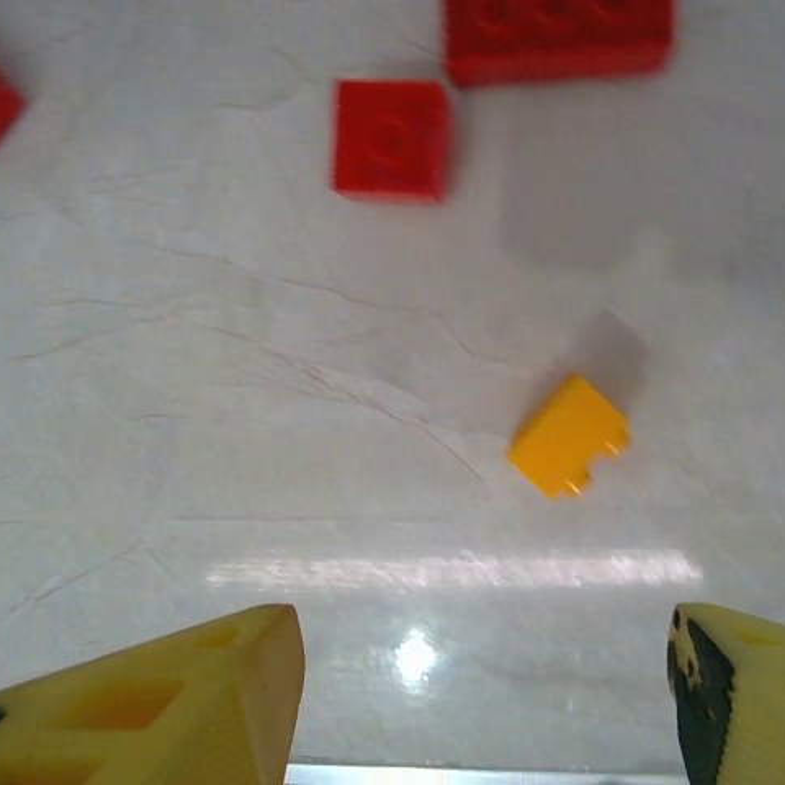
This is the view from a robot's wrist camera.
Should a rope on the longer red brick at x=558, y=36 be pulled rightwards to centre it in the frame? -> no
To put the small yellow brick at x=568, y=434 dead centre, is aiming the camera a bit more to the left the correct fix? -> no
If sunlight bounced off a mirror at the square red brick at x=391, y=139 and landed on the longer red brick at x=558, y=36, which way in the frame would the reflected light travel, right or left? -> right
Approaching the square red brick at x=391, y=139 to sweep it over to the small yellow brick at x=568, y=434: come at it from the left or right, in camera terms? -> left
